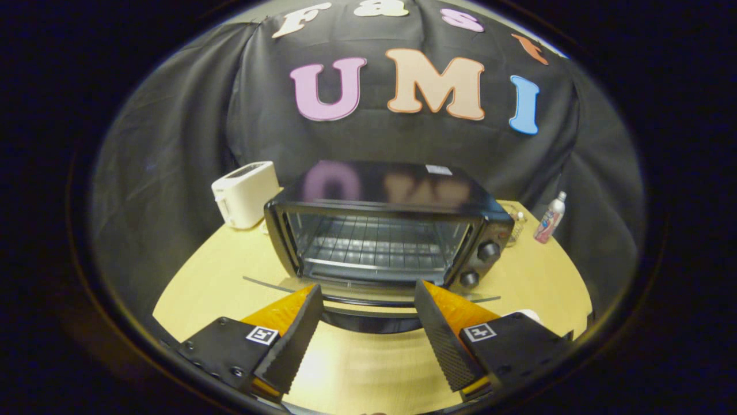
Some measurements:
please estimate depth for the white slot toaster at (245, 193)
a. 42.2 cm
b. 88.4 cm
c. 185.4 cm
a
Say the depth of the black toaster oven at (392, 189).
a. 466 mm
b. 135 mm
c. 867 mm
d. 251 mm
d
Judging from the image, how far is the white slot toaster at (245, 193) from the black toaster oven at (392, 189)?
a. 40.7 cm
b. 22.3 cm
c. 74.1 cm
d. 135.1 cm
a
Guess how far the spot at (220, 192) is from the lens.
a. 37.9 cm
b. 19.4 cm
a
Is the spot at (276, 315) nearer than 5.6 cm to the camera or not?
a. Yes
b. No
b
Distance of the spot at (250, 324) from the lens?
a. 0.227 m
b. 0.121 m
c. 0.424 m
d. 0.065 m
d
